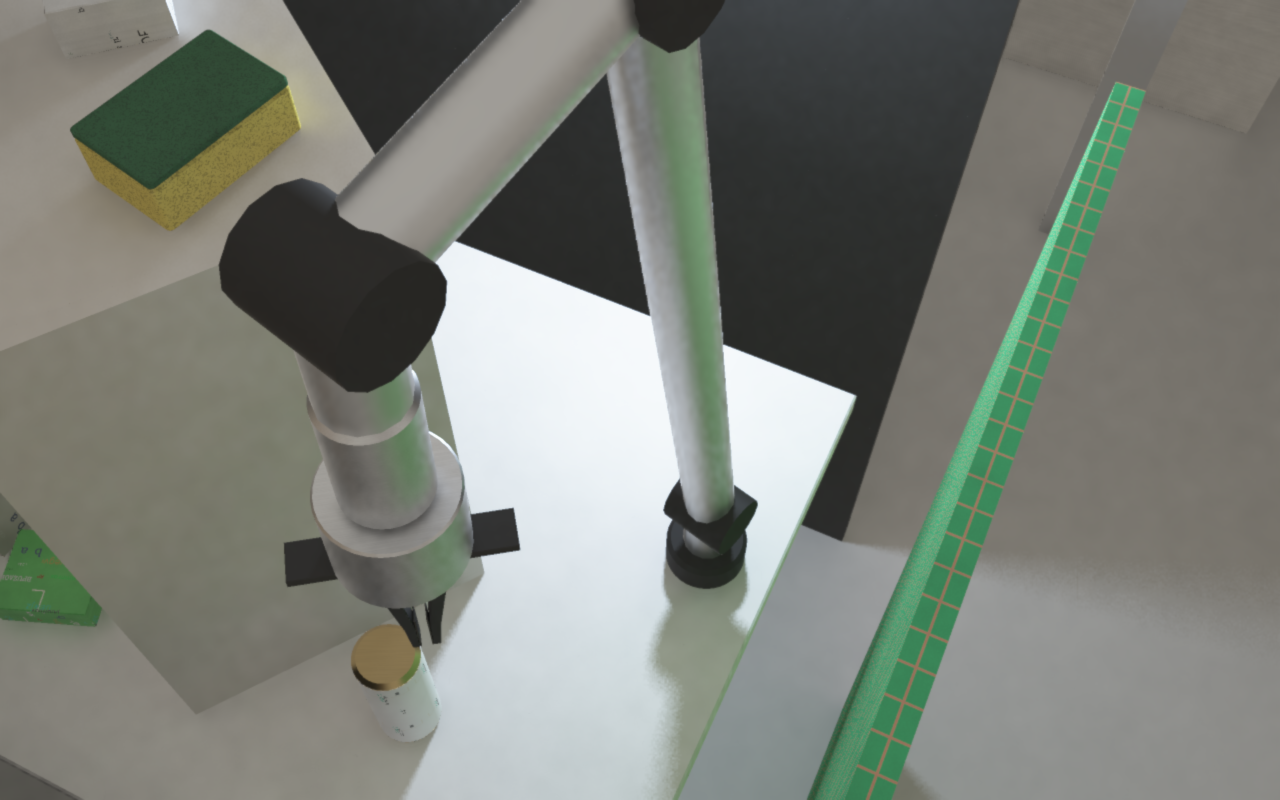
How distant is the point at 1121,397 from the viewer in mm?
2219

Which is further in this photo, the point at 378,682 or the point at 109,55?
the point at 378,682

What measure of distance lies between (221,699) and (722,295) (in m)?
0.855

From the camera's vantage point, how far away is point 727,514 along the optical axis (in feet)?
3.435

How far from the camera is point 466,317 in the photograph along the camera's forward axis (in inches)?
50.99

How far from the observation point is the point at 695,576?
1.115m

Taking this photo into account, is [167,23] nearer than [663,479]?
Yes

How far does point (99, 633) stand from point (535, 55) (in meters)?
0.842

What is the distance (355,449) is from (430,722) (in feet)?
1.943

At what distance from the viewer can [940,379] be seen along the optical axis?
2236 millimetres

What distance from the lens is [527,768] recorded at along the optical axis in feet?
3.450

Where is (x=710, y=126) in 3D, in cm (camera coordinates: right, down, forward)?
(7.9, -30.8, 143.7)

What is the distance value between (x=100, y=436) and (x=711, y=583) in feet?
1.819

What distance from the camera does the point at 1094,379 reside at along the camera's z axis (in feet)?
7.345

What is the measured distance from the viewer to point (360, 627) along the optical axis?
1.103 meters

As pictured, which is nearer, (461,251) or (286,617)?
(286,617)

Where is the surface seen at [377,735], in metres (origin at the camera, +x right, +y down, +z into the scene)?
(-0.219, 0.280, 1.065)
